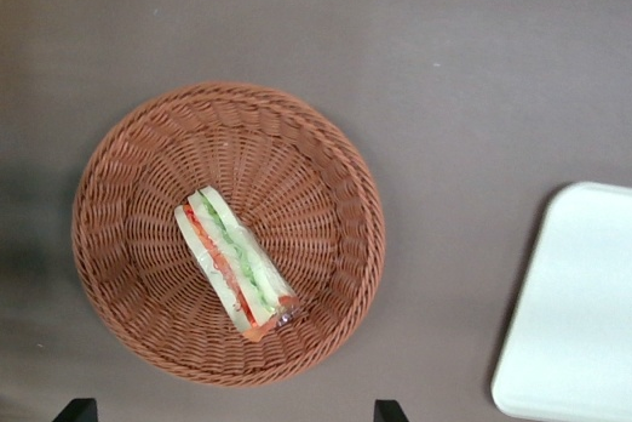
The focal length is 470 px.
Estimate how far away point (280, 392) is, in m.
0.54
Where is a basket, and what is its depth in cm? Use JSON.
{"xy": [288, 172], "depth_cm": 45.5}
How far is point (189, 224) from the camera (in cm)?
43.4
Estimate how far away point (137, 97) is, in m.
0.45
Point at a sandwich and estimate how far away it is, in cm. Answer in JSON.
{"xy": [259, 300], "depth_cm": 38.7}
